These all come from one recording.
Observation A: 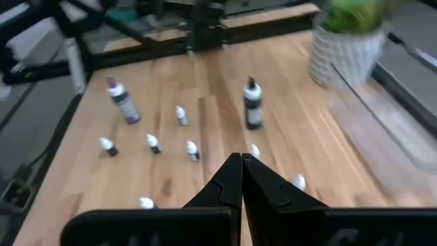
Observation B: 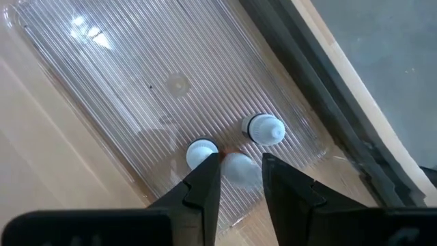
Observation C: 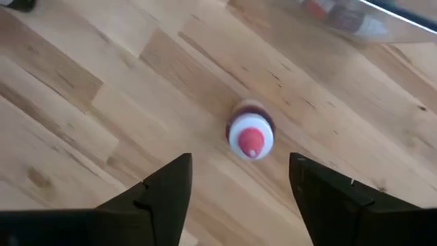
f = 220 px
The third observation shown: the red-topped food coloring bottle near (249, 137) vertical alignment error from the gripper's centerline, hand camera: Up by 0.005 metres
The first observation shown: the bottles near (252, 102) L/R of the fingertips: Right
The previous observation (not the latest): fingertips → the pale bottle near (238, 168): 0.037 metres
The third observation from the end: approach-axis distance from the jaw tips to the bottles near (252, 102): 0.285 metres
